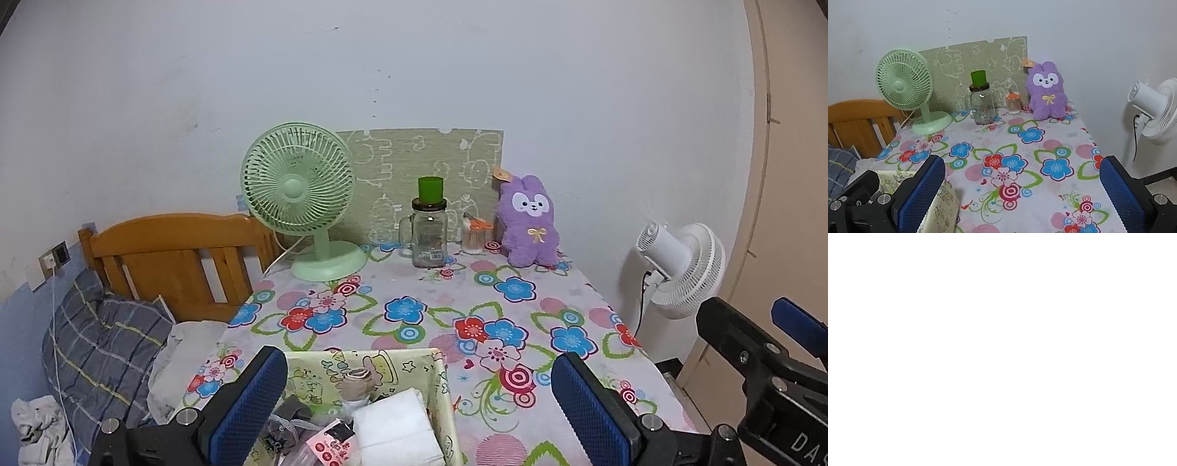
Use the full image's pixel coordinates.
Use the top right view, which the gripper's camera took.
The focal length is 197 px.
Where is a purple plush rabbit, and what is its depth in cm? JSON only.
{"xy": [1047, 90], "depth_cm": 68.5}
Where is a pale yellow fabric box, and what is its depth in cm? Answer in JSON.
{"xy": [936, 222], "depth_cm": 24.2}
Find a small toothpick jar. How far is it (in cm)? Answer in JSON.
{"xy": [1013, 104], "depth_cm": 74.6}
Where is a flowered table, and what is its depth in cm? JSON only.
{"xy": [1042, 202], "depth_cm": 36.2}
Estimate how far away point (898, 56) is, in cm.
52.0
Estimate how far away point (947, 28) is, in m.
0.70
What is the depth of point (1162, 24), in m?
0.70
